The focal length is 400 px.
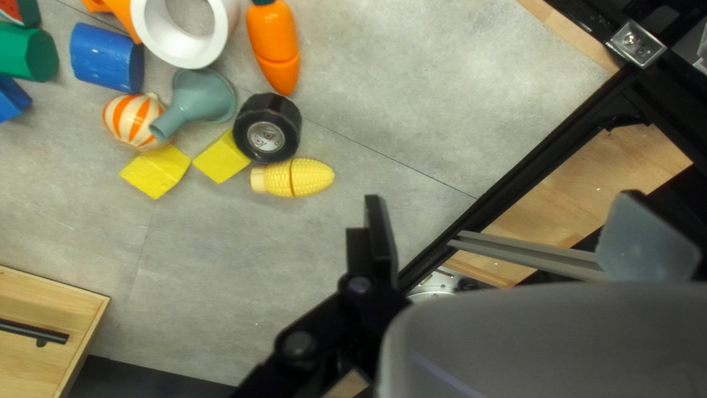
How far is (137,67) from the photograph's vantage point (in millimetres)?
310

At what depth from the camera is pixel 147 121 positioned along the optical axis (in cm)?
31.4

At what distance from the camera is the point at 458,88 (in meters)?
0.33

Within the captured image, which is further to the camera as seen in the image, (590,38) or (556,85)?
(556,85)

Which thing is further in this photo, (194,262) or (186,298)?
(186,298)

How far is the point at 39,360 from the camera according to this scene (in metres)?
0.48

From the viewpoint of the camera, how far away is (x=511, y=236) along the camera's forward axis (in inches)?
17.59

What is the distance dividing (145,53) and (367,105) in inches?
7.26

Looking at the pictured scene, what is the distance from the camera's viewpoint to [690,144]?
0.27 m

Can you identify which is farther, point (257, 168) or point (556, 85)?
point (257, 168)

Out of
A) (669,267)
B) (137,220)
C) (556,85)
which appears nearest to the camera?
(669,267)

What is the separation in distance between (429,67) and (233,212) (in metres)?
0.26

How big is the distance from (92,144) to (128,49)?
13.5cm

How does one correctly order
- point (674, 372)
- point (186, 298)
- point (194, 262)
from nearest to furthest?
point (674, 372)
point (194, 262)
point (186, 298)

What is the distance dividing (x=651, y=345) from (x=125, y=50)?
0.34 m

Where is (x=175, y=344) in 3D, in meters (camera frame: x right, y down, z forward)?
(-0.292, 0.236, 0.657)

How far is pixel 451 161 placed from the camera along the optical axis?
384 mm

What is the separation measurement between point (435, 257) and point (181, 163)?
293 millimetres

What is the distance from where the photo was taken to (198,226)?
0.46 meters

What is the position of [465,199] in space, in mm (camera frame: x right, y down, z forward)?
(121, -3, 418)

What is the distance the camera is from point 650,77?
292 millimetres

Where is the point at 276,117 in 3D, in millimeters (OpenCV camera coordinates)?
(-60, -69, 320)

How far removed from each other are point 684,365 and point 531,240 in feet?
1.35
